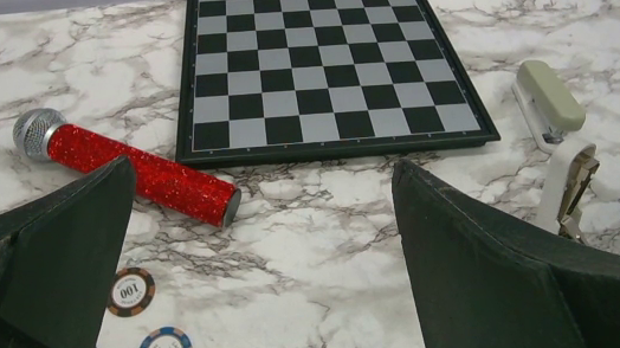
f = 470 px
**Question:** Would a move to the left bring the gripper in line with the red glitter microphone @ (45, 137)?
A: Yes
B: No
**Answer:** A

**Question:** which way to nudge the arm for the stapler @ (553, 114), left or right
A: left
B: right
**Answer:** B

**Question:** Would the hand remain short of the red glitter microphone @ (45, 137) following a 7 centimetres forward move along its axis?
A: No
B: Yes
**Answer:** B

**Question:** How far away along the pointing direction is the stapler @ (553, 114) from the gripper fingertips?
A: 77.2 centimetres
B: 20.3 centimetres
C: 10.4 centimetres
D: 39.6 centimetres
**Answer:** B

